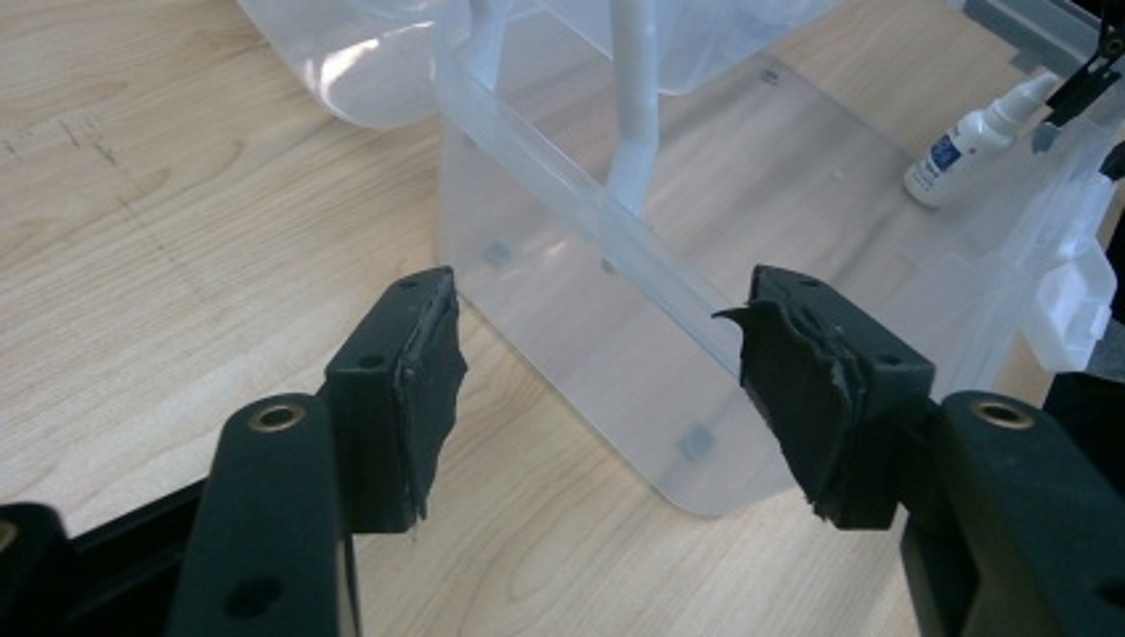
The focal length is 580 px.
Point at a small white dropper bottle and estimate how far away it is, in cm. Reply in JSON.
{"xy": [983, 136], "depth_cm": 31.1}
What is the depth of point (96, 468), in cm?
18.3
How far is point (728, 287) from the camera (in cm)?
28.3
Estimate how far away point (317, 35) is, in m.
0.30
